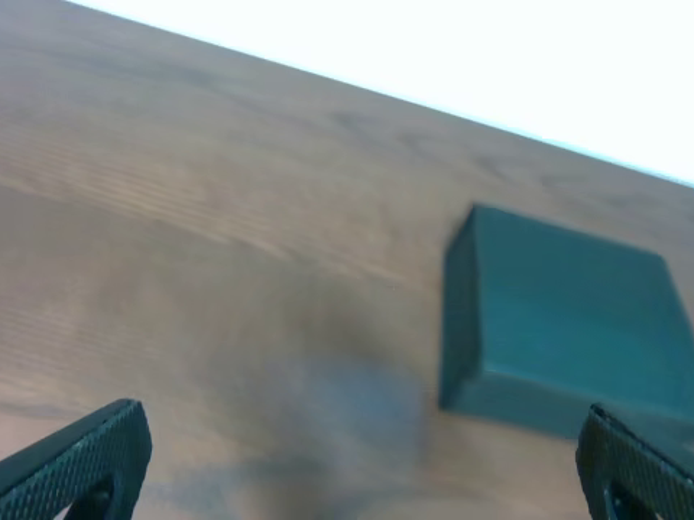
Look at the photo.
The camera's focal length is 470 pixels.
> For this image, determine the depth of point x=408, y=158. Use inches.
approximately 23.5in
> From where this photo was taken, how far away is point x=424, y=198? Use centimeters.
approximately 55.5cm
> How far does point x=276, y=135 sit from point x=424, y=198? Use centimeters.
approximately 19.3cm
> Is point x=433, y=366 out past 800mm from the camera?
nope
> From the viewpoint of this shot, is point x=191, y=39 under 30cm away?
nope
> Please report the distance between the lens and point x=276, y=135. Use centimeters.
approximately 56.9cm
